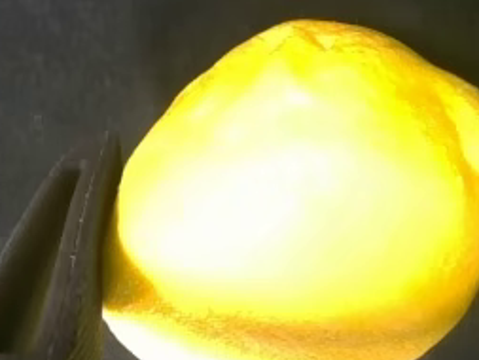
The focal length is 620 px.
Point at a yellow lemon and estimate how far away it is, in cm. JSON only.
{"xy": [301, 234], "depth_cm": 9.4}
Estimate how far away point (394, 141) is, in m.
0.093
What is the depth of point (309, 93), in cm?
9.5
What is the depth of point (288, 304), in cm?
9.7
